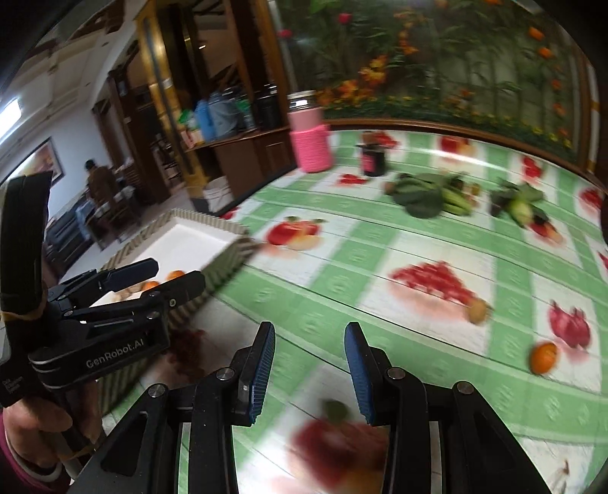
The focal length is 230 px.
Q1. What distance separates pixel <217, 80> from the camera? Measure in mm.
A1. 1488 mm

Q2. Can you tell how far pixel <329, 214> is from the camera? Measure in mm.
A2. 352 mm

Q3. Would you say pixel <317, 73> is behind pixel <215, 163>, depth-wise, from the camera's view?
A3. nope

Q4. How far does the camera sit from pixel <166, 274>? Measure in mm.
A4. 305 mm

